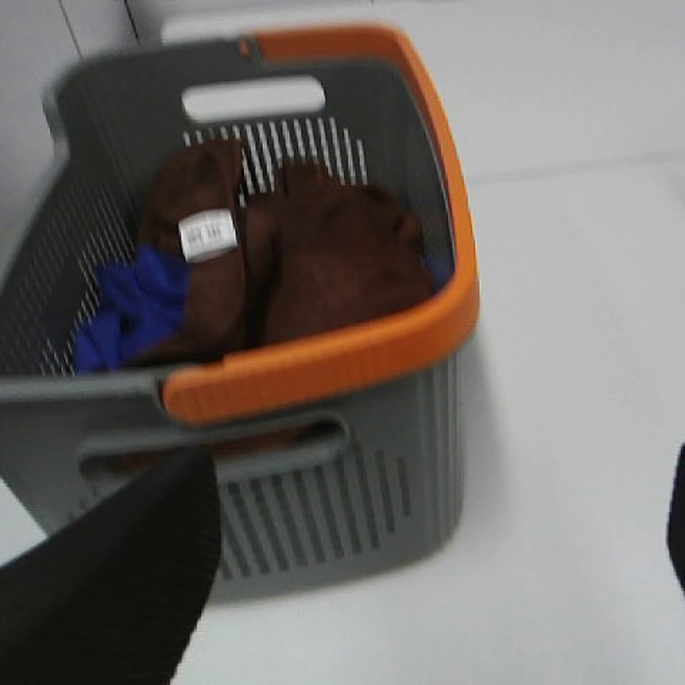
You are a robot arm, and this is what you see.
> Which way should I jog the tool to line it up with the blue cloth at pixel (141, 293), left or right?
Left
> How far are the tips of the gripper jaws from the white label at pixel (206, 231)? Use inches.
14.9 in
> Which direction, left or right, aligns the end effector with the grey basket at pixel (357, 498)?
Left
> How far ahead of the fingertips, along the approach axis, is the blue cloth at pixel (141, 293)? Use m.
0.368 m
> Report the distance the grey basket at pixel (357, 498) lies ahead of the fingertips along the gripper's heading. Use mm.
210 mm
